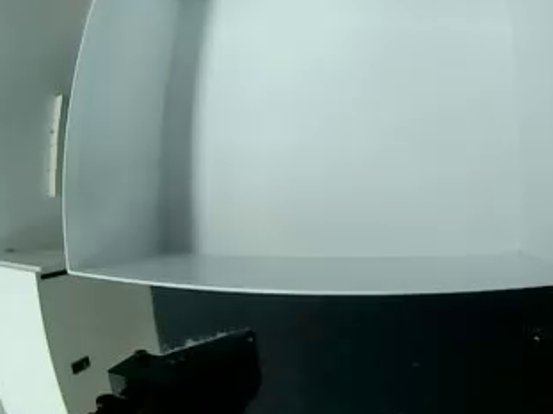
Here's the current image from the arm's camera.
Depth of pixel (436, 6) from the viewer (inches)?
The camera is 12.2 in from pixel (436, 6).
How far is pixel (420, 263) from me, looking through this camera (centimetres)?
Estimated at 28.6 cm.
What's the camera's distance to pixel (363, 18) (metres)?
I'd say 0.333 m.
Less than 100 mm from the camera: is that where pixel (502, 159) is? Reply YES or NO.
NO.
